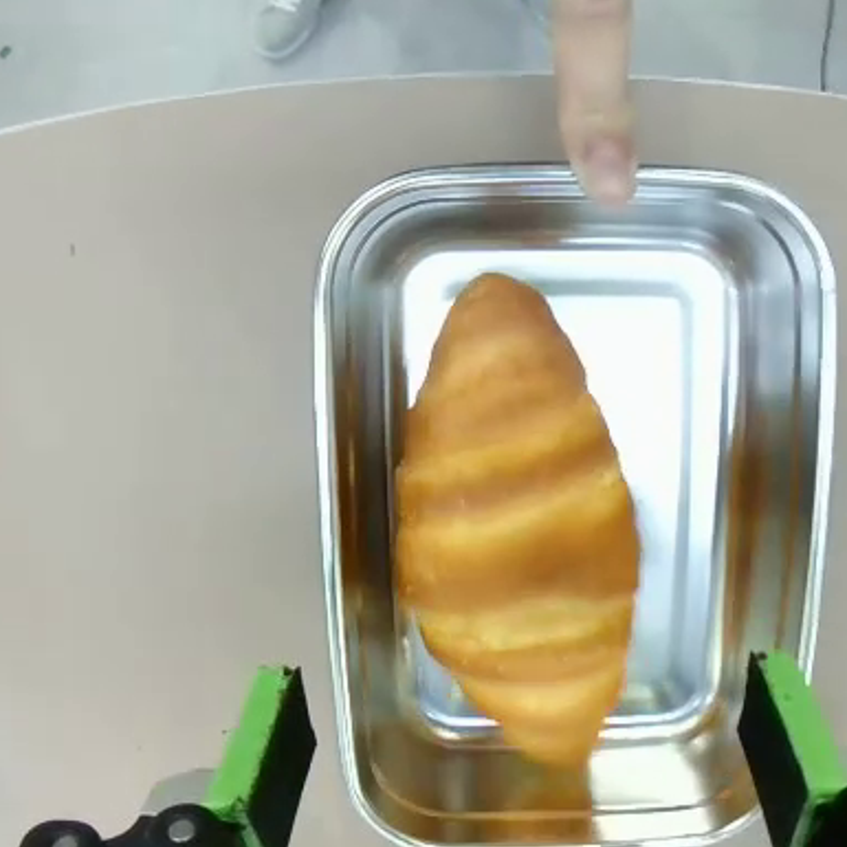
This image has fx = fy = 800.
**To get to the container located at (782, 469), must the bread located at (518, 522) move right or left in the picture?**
right

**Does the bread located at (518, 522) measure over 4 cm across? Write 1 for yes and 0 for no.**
1

